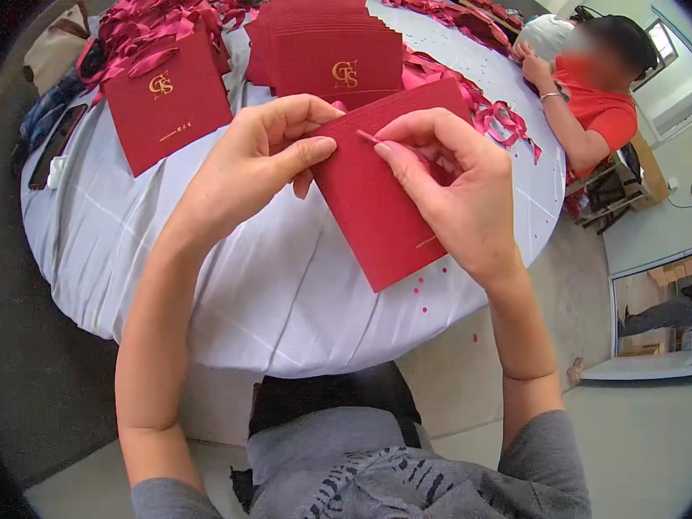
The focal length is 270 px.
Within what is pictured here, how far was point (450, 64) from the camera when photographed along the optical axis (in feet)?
1.332

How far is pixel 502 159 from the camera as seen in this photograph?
116 millimetres

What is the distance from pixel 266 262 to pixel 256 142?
0.405 ft

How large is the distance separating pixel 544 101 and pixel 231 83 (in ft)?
2.216

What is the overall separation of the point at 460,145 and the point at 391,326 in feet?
0.581

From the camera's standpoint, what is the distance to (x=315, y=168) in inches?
7.26

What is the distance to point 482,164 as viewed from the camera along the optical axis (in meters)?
0.120

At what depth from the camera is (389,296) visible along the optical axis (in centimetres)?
25.4

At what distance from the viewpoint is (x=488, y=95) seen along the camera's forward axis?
41.7 centimetres

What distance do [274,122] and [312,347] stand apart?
18.2 cm

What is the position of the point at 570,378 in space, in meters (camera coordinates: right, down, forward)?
(1.547, 0.828, 1.212)

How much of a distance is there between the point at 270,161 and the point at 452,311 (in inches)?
9.03

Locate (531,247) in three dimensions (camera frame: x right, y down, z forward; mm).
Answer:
(268, -19, 319)

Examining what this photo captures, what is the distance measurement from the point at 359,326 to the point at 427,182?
14.7 centimetres

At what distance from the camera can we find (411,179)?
14.9 cm

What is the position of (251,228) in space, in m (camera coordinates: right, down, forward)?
(-0.091, -0.030, 0.244)

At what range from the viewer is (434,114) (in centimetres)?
12.9

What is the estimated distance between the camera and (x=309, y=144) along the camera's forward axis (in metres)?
0.160
